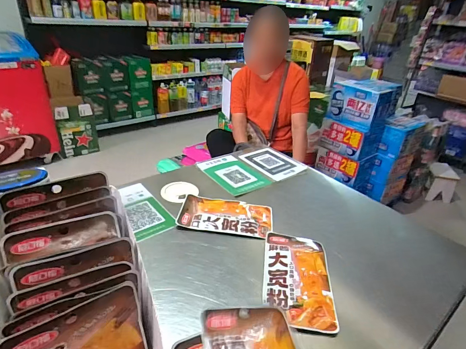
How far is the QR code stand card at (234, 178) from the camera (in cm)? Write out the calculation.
Endpoints: (197, 164), (272, 181)
Actual span ≈ 16.5 cm
Apparent span = √((272 - 197)² + (181 - 164)²) = 77 px
Focal length ≈ 300 px
Distance from the camera = focal length · actual span / apparent span = 300 · 16.5 / 77 = 64.3 cm
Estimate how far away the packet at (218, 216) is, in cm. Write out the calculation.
Endpoints: (179, 211), (272, 223)
Actual span ≈ 15.7 cm
Apparent span = √((272 - 179)² + (223 - 211)²) = 94 px
Distance from the camera = focal length · actual span / apparent span = 300 · 15.7 / 94 = 50.1 cm
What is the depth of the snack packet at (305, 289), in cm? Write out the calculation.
Endpoints: (300, 237), (300, 329)
Actual span ≈ 12.4 cm
Apparent span = 329 - 237 = 92 px
Distance from the camera = focal length · actual span / apparent span = 300 · 12.4 / 92 = 40.4 cm
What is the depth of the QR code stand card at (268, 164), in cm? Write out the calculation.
Endpoints: (238, 155), (306, 168)
Actual span ≈ 16.1 cm
Apparent span = √((306 - 238)² + (168 - 155)²) = 69 px
Distance from the camera = focal length · actual span / apparent span = 300 · 16.1 / 69 = 70.0 cm
